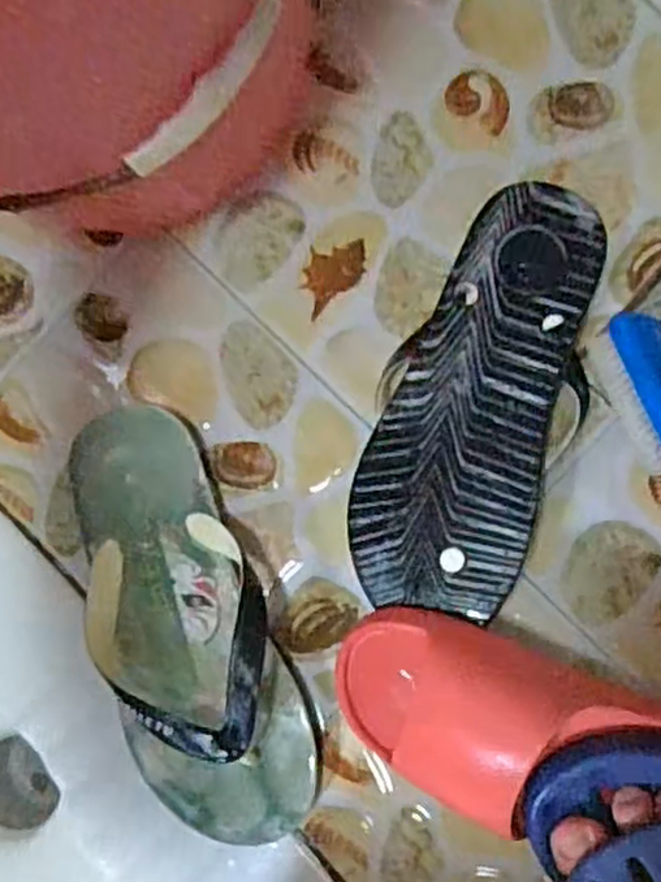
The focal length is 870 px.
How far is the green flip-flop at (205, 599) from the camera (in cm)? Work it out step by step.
Edge pixels: (90, 422), (272, 844)
True size ≈ 27.1 cm
Apparent size = √((272 - 90)² + (844 - 422)²) = 460 px
Distance from the camera = focal length · true size / apparent size = 870 · 27.1 / 460 = 51.3 cm
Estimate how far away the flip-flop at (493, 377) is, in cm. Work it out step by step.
Edge pixels: (555, 184), (384, 609)
True size ≈ 26.6 cm
Apparent size = √((555 - 384)² + (609 - 184)²) = 458 px
Distance from the camera = focal length · true size / apparent size = 870 · 26.6 / 458 = 50.5 cm
